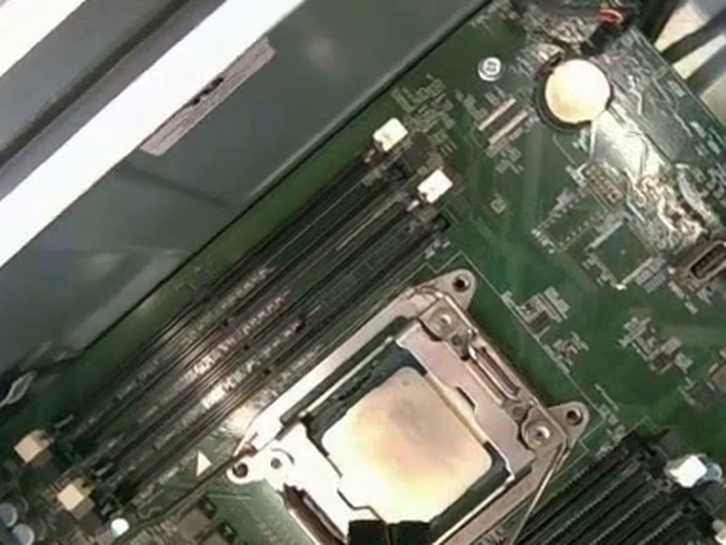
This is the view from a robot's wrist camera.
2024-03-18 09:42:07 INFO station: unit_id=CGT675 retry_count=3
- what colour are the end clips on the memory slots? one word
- White
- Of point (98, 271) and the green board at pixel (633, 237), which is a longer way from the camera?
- The green board at pixel (633, 237)
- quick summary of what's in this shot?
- A close view of a computer motherboard with a processor in its metal socket, memory slots on both sides and a round coin cell near the top right.
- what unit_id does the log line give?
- CGT675
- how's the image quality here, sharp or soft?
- Soft and a bit blurry
